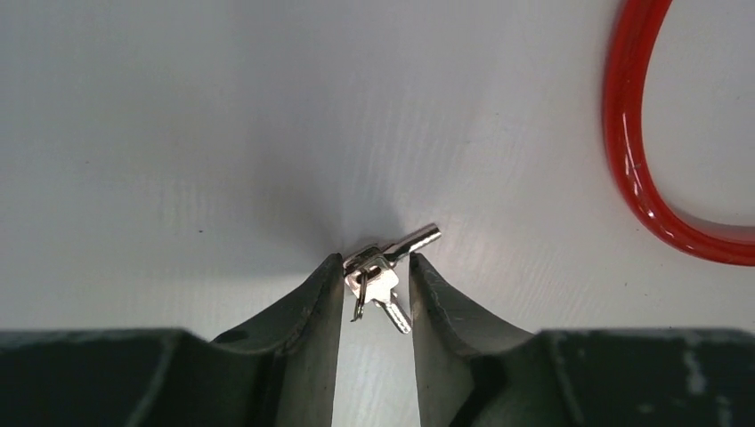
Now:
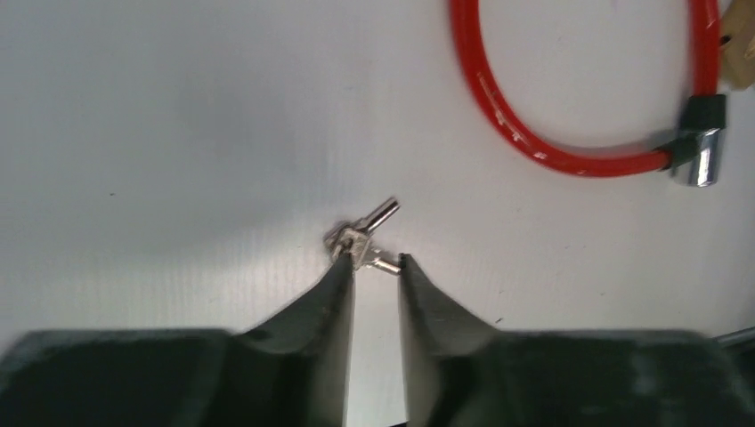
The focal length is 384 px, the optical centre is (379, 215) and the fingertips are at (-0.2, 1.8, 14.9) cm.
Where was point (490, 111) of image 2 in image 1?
[625, 180]
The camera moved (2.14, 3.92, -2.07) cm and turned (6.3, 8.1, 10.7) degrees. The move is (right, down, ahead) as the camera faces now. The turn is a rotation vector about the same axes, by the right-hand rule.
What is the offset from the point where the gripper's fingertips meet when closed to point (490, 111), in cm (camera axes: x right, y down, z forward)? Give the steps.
Match in image 1: (625, 180)
Lens distortion: small
Without the rotation = (625, 180) rotated by (-6.3, -8.1, -10.7) degrees = (547, 187)
Parallax in y = 187 - 111 = 76 px
Pixels from centre = 187 - 215 = -28 px
Depth = (focal length * move down - pixels from centre * move ahead) / parallax = (384 * 3.92 - (-28) * (-2.07)) / 76 = (1505.28 - 57.96) / 76 = 1447.32 / 76 = 19.0 cm
Right of the camera = (x - centre x) * depth / focal length = (490 - 379) * 19.0 / 384 = 5.5 cm
Down from the camera = (y - centre y) * depth / focal length = (111 - 215) * 19.0 / 384 = -5.1 cm
Offset = (right, down, depth) - fingertips = (5.5, -5.1, 19.0) - (-0.2, 1.8, 14.9) = (5.7, -6.9, 4.1) cm
Would the fingertips close on that exact spot? no
